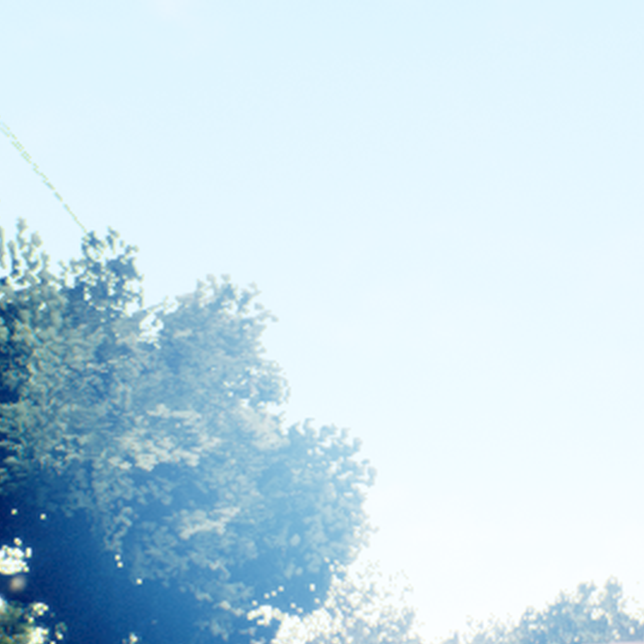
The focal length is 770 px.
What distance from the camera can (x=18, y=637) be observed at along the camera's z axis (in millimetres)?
56014

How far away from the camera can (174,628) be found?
3245 cm

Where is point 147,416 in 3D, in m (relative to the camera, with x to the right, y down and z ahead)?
(-5.27, 3.29, 26.53)

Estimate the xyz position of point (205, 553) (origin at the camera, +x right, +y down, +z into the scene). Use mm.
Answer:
(-3563, 7830, 26205)

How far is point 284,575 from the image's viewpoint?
30901 mm

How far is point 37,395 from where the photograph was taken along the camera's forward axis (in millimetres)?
23947

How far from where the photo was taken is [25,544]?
35.1 metres

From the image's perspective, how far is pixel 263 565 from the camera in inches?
1291

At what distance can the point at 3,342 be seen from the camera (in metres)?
29.8

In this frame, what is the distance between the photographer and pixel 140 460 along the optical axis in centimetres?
2586

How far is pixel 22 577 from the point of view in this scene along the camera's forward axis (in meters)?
32.6
